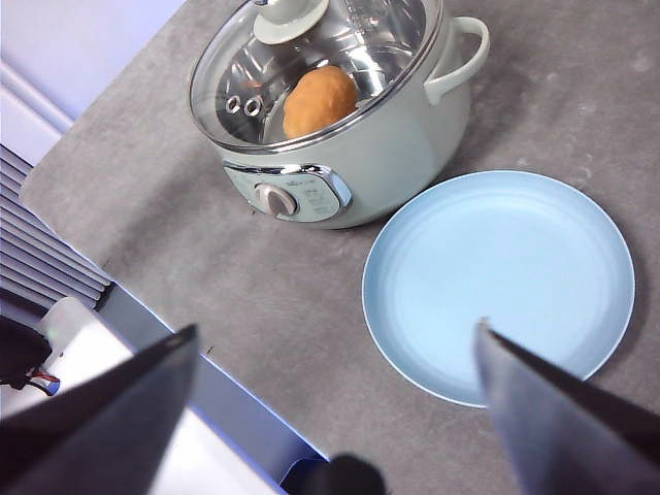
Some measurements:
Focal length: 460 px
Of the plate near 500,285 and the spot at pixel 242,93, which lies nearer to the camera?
The closer one is the plate near 500,285.

